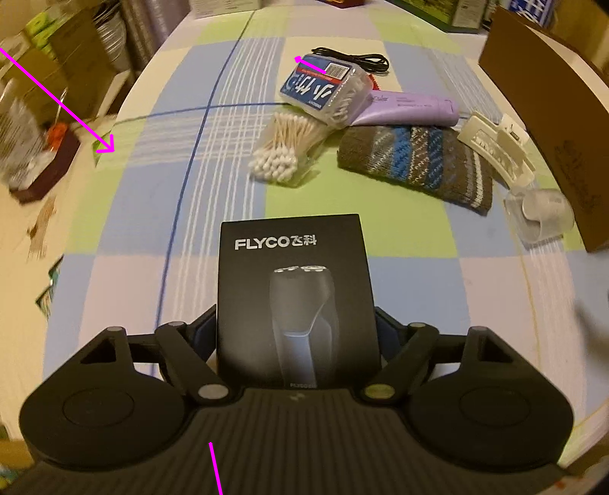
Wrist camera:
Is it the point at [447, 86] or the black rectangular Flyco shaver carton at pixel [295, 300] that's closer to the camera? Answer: The black rectangular Flyco shaver carton at pixel [295, 300]
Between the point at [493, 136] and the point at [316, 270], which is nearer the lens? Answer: The point at [316, 270]
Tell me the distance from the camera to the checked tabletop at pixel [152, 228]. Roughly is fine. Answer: Roughly 0.21m
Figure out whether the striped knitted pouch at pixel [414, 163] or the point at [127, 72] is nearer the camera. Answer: The striped knitted pouch at pixel [414, 163]
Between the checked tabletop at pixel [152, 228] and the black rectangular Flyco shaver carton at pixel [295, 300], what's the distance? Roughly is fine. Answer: Roughly 0.15m
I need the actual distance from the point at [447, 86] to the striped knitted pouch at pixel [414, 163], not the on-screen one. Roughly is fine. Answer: Roughly 0.19m
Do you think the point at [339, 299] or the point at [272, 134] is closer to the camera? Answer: The point at [339, 299]
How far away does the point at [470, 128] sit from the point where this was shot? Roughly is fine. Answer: Roughly 0.21m
